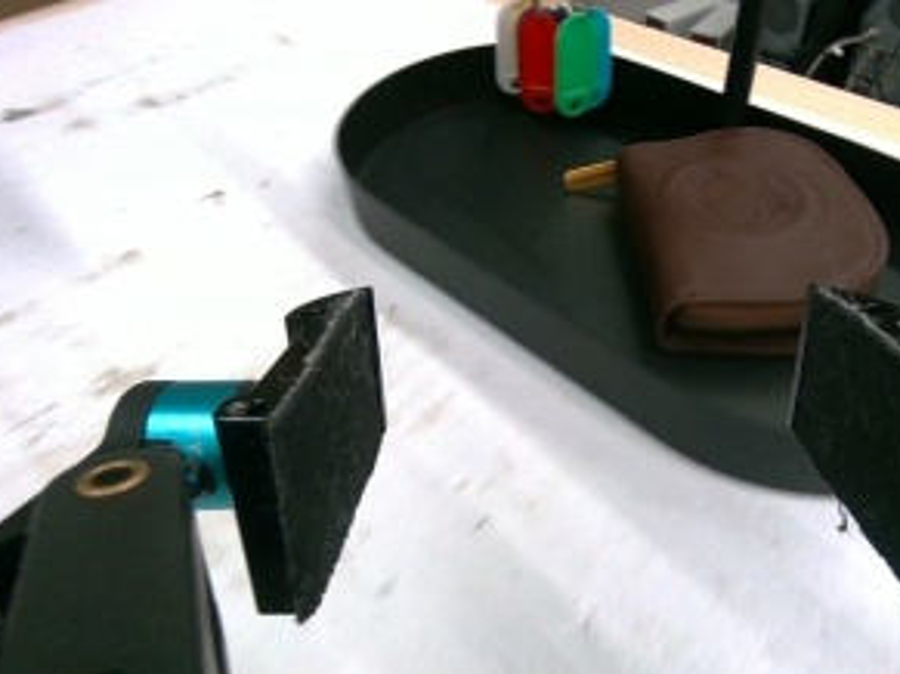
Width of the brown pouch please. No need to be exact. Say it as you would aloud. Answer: eighty-five millimetres
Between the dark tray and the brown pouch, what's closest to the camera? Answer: the brown pouch
